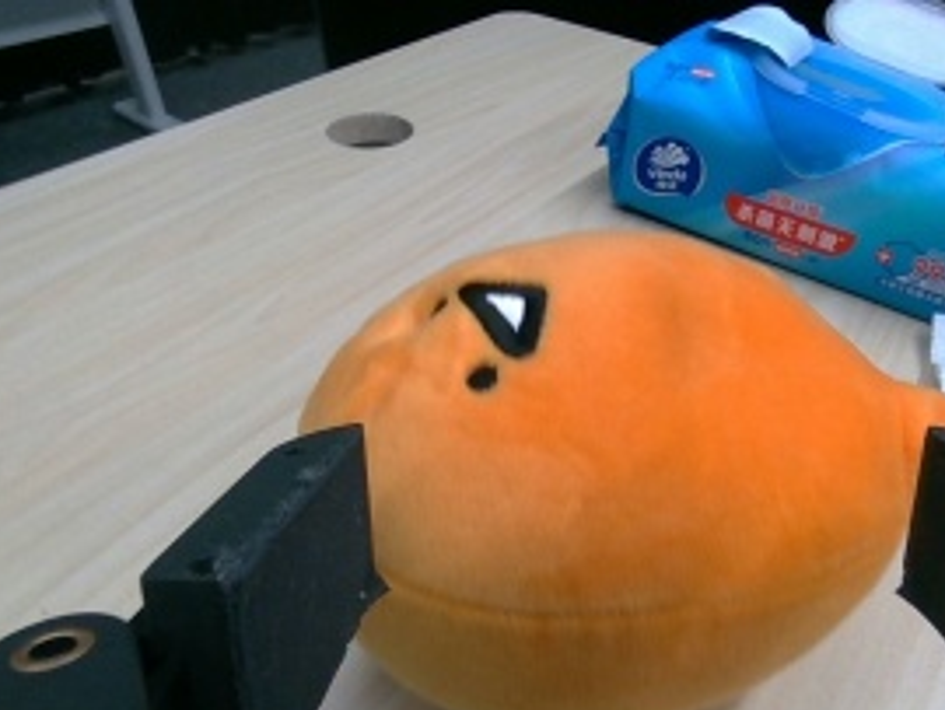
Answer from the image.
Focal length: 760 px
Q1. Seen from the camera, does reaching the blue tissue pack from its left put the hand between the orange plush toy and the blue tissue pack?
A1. yes

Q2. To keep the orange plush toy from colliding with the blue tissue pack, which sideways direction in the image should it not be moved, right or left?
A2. right

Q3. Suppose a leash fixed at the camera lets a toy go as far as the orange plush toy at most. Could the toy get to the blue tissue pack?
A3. no

